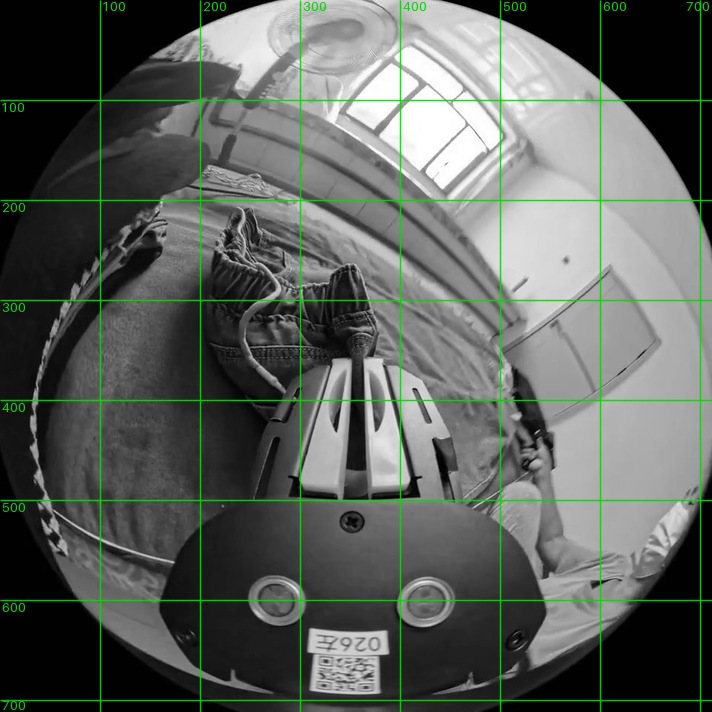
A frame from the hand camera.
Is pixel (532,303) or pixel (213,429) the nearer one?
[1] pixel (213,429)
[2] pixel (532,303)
[1]
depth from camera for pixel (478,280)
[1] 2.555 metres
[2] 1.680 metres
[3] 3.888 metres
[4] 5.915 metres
[2]
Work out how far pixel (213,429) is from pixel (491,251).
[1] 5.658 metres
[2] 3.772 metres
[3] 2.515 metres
[2]
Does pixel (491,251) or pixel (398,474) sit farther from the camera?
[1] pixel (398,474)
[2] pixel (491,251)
[2]
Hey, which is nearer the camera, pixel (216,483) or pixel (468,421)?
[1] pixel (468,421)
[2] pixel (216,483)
[2]
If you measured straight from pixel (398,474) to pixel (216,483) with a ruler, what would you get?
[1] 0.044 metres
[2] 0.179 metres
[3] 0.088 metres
[2]
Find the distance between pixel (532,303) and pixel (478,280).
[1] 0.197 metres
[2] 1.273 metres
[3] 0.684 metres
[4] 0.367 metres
[2]
